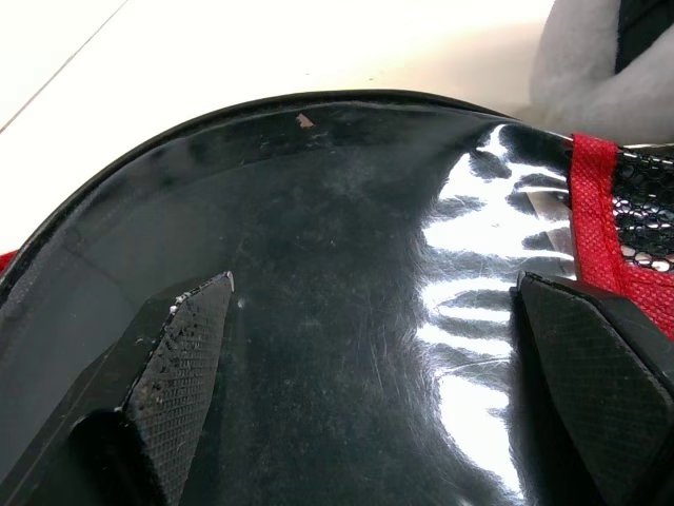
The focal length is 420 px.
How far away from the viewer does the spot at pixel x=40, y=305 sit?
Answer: The depth is 11.7 centimeters.
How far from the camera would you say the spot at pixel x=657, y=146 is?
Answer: Looks like 12.2 centimeters.
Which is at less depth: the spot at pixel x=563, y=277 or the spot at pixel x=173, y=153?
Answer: That would be the spot at pixel x=563, y=277.
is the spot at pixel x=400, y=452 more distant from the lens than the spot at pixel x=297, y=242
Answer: No
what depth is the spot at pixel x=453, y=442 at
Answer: Maybe 8.5 centimeters.
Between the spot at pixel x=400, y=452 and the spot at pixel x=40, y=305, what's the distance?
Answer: About 10.7 centimeters, straight-line.
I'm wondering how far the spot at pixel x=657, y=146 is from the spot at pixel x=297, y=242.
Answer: About 11.2 centimeters, straight-line.
